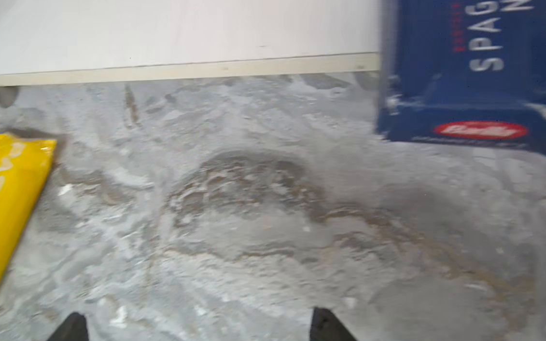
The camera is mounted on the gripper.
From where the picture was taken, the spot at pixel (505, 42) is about 14.7 cm away.
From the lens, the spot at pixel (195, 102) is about 27.8 cm away.
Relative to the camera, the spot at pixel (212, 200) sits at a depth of 24.5 cm.
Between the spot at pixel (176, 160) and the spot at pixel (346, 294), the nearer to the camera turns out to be the spot at pixel (346, 294).
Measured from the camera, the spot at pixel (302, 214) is 23.7 cm away.
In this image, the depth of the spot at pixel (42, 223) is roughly 24.9 cm.
